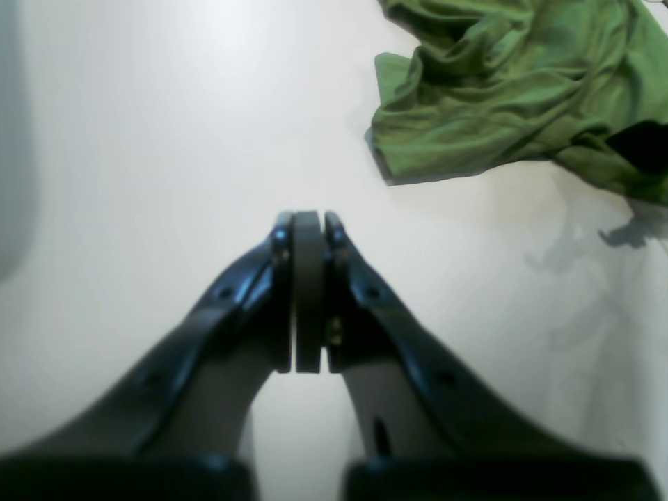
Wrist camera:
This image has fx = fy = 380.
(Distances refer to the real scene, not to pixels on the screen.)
Measured point to point, the spot at pixel [412, 140] and the spot at pixel [173, 112] are 18.8 centimetres apart.
The depth of the spot at pixel [630, 402] is 25.7 centimetres.
Measured from the camera, the spot at pixel [412, 140] is 31.1 centimetres away.
From the look of it, the spot at pixel [570, 198] is 32.4 centimetres from the camera.
Seen from the camera, the spot at pixel [175, 83] lies at a depth of 29.3 centimetres.
The range from the camera to the spot at pixel [173, 112] is 28.1 centimetres.
